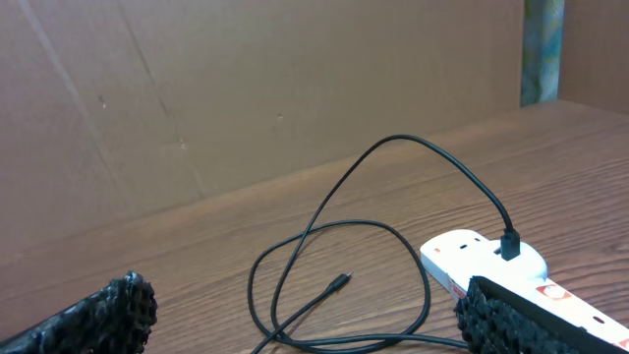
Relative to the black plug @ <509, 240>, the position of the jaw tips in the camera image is lower.
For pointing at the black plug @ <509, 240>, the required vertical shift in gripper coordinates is down.
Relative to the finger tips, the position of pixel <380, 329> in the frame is lower.
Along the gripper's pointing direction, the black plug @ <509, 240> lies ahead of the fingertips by 142 mm.
